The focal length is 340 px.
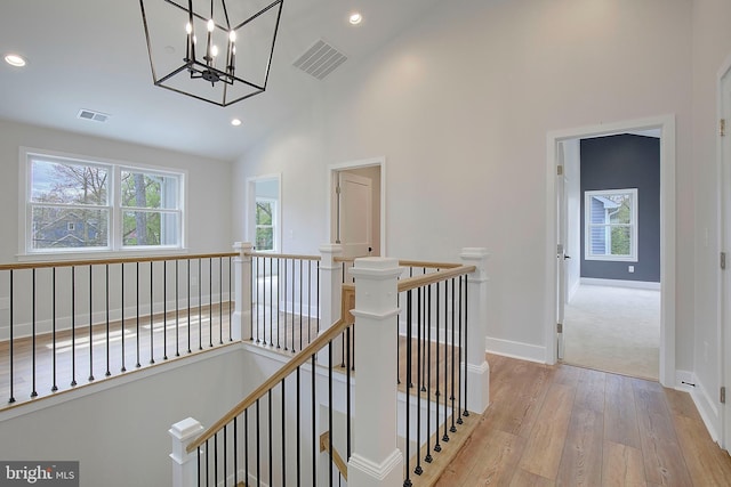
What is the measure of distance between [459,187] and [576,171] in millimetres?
5618

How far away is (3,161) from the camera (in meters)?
3.85

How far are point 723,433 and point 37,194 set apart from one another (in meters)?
6.58

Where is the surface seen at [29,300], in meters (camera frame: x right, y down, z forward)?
(-3.92, 0.66, 4.00)

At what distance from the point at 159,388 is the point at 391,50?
4401mm

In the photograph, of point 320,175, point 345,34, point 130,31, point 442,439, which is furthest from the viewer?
point 320,175

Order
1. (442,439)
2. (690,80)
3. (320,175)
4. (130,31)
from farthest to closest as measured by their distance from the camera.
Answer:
(320,175) > (130,31) > (690,80) > (442,439)

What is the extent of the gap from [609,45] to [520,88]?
716 millimetres

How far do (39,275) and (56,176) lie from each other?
1244mm

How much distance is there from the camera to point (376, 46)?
4.15 meters

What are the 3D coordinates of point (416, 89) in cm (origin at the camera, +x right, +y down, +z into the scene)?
(57, -174, 389)

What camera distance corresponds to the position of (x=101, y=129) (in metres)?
4.36

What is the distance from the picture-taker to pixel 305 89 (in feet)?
15.0

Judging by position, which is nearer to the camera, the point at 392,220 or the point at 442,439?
the point at 442,439

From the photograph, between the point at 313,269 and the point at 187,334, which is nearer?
the point at 187,334

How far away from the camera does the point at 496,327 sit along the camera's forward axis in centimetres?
346

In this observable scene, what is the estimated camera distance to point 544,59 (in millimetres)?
3162

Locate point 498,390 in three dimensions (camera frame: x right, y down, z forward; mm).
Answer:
(1026, 1136, 2652)

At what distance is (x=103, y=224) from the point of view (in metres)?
4.66

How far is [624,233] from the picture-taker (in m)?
7.86

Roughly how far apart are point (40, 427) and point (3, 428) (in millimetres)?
208

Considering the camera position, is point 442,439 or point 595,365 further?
point 595,365

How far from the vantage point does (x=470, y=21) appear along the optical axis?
3531mm
